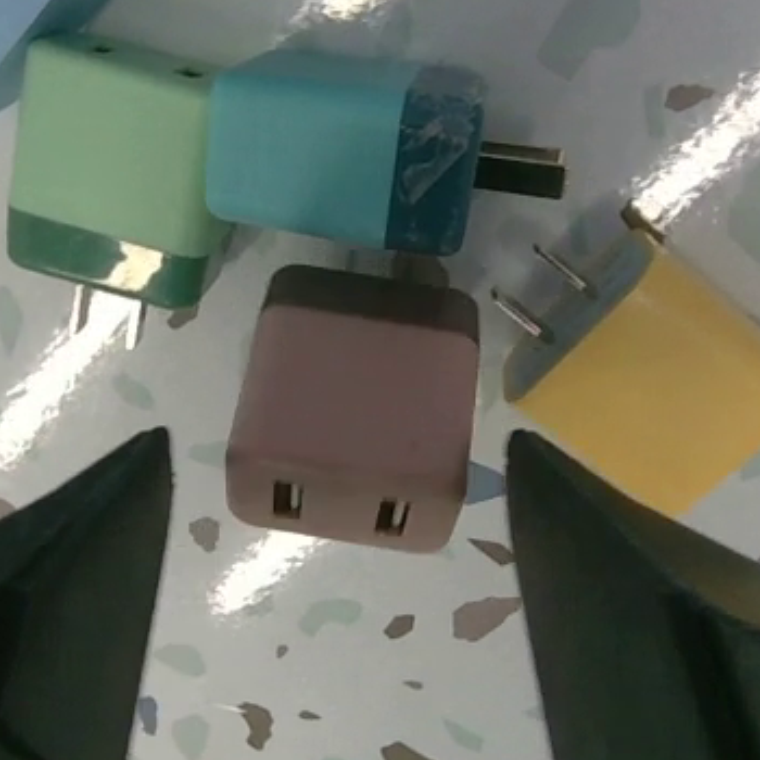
Horizontal direction for moving the pink adapter block at (350, 444) to the yellow plug? (left/right)
Answer: Right.
The pink adapter block at (350, 444) wider than 0.9 inches? (yes/no)
Answer: Yes.
